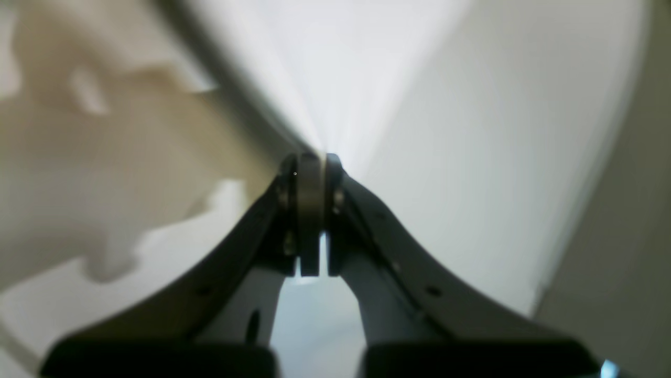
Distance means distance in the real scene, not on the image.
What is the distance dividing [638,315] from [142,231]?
67.0cm

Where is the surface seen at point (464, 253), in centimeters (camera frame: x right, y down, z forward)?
(15.4, 7.6, 34.3)

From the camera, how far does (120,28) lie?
12.1 cm

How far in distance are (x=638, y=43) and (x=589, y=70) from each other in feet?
0.340

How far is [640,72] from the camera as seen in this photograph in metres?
0.381

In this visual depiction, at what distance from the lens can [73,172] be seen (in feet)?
0.421

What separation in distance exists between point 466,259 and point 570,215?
0.283m

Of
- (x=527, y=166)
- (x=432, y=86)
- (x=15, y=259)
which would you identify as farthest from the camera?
(x=527, y=166)

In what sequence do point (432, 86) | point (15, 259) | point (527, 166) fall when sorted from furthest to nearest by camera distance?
point (527, 166) → point (432, 86) → point (15, 259)

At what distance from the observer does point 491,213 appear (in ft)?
1.135

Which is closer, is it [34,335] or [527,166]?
[34,335]

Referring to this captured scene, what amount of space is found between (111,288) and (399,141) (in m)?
0.203

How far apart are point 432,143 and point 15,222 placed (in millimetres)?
260

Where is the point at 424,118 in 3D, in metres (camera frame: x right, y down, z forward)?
(0.071, -0.056, 0.228)

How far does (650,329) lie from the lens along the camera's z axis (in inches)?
17.01

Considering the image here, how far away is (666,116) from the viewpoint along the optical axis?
36.7 cm

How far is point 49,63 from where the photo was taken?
11.3cm

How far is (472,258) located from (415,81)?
248 mm

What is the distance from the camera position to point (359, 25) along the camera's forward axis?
17.2cm

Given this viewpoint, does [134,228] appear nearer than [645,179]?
Yes

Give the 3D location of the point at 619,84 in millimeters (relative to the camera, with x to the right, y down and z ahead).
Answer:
(398, -147, 396)

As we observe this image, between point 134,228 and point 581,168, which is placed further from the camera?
point 581,168

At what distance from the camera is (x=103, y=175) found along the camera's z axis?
135 millimetres
